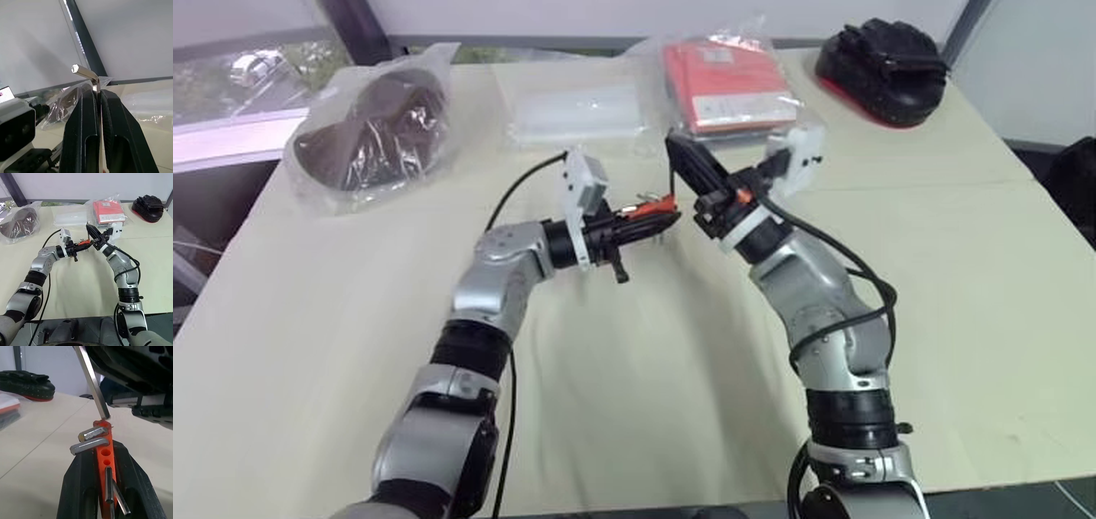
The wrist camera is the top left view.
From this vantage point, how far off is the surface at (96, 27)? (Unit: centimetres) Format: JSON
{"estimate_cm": 83.4}
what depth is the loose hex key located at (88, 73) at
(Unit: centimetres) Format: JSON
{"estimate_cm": 8.6}
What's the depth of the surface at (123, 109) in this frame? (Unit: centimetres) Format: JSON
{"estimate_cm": 7.2}
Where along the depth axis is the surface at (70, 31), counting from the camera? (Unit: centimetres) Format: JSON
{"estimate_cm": 83.7}
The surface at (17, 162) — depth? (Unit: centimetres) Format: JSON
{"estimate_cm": 13.5}
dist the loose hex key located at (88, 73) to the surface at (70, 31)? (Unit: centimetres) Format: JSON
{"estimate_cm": 82.0}
